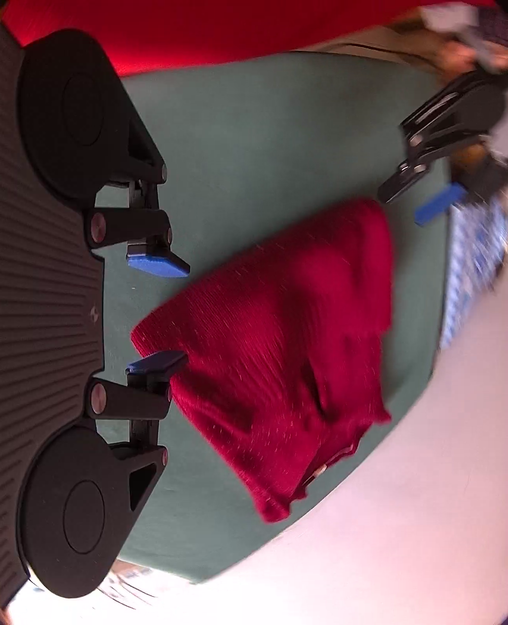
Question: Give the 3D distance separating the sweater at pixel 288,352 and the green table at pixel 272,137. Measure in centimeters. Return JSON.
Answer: {"estimate_cm": 18.3}

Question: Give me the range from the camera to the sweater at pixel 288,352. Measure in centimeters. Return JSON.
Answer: {"estimate_cm": 25.4}

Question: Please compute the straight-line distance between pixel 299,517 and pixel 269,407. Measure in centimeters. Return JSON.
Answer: {"estimate_cm": 45.0}

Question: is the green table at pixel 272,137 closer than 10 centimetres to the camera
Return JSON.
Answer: {"estimate": false}

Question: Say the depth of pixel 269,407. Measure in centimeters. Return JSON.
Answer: {"estimate_cm": 26.9}

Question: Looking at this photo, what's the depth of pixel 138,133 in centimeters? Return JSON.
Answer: {"estimate_cm": 6.9}

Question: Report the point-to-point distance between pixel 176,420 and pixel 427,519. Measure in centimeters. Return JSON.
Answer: {"estimate_cm": 59.0}

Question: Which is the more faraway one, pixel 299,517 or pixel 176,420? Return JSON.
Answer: {"estimate": "pixel 299,517"}

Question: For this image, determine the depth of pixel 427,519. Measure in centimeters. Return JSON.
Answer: {"estimate_cm": 42.5}

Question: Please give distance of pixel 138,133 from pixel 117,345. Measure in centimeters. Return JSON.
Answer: {"estimate_cm": 16.1}

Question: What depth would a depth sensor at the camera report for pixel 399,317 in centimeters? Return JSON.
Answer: {"estimate_cm": 43.6}

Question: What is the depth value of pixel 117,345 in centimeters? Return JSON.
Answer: {"estimate_cm": 19.7}

